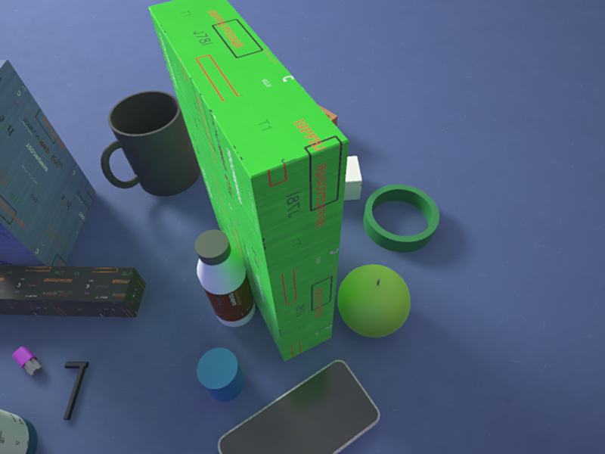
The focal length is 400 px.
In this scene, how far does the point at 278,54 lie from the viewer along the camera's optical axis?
774 millimetres

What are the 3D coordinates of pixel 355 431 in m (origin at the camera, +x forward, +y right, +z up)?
(0.377, 0.050, -0.192)

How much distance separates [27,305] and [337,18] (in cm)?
76.5

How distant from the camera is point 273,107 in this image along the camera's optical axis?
22.9 centimetres

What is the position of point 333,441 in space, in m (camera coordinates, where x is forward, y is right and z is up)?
(0.373, 0.028, -0.199)

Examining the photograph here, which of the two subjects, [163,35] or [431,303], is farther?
[431,303]

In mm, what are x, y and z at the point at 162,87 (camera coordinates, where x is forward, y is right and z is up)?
(720, -251, 250)

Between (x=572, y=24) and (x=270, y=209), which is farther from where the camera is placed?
(x=572, y=24)

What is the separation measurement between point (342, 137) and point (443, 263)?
330 millimetres

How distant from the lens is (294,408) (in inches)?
15.37

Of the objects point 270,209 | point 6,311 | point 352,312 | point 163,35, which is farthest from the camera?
point 6,311

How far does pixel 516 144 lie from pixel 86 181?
627 millimetres

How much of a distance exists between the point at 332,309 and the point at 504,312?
21.4 centimetres

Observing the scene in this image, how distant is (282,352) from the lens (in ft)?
1.34

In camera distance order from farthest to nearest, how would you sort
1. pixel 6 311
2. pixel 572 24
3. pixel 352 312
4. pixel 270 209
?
pixel 572 24
pixel 6 311
pixel 352 312
pixel 270 209

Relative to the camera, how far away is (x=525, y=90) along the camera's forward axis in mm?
689

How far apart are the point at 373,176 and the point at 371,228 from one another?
0.359 feet

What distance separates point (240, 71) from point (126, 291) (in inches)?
11.46

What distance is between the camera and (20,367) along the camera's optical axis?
42.9 centimetres

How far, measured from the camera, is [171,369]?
423 mm

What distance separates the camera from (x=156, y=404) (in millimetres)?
403

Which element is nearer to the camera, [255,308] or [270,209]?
[270,209]

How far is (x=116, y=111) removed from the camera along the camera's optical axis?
514 millimetres
